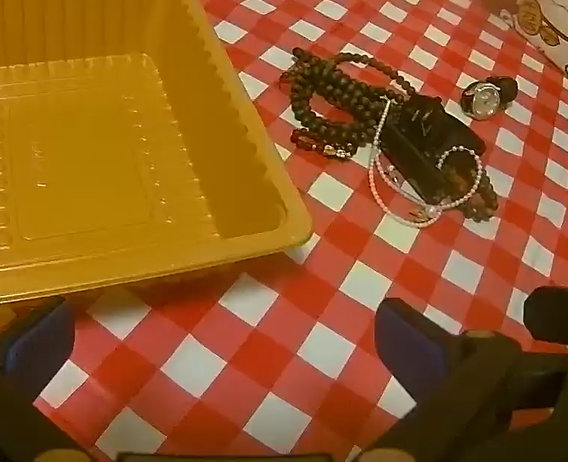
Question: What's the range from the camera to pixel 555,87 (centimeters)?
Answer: It's about 55.1cm away.

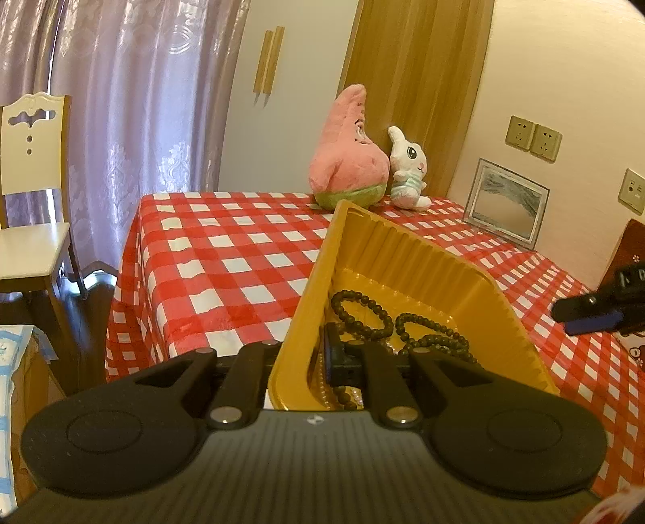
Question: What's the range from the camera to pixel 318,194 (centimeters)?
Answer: It's about 53.9cm away.

